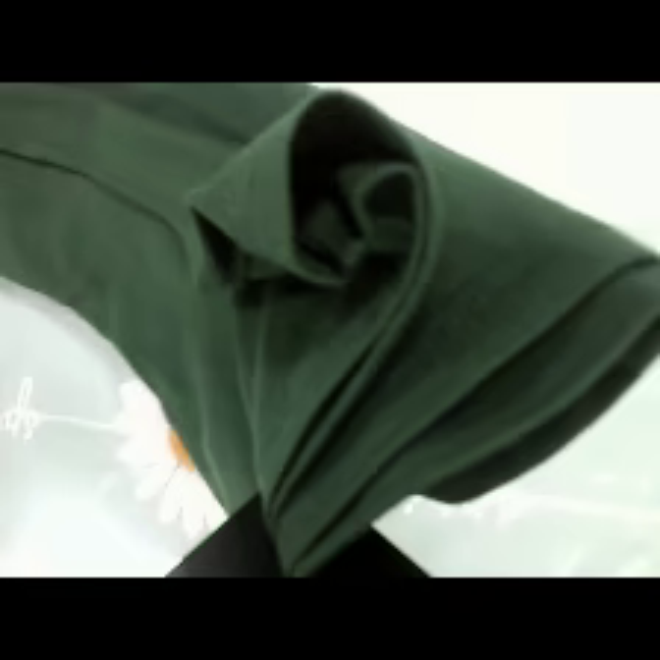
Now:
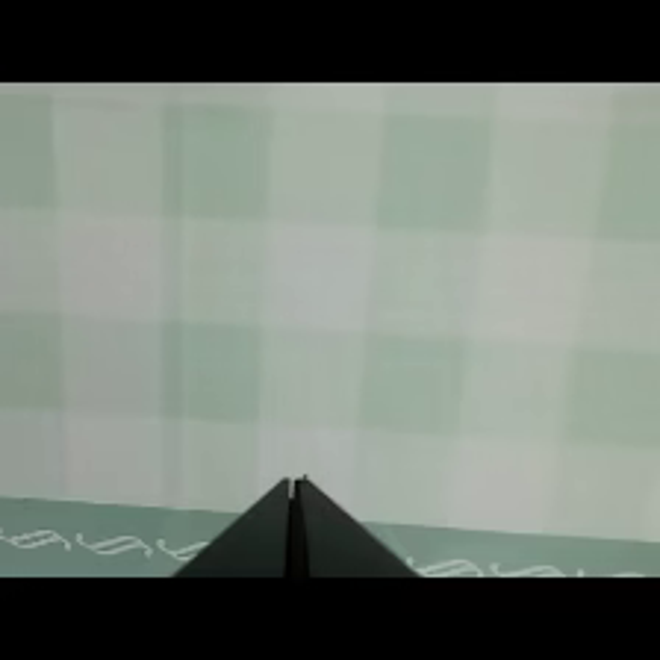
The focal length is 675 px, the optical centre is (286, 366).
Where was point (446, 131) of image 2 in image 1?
out of view
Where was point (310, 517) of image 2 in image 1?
on the gripper
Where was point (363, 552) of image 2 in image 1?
on the gripper
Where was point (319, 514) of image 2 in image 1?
on the gripper
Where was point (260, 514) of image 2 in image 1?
on the gripper
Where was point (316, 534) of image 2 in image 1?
on the gripper
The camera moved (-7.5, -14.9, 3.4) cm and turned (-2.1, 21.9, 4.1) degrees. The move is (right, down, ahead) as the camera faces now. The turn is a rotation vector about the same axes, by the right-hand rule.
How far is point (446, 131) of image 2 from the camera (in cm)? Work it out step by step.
Same point in image 1: out of view, so can't triangulate
Depth by eye ~ 26.3 cm
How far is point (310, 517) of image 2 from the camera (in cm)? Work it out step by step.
Same point in image 1: it moves with the camera, so can't triangulate
Depth by eye ~ 16.4 cm
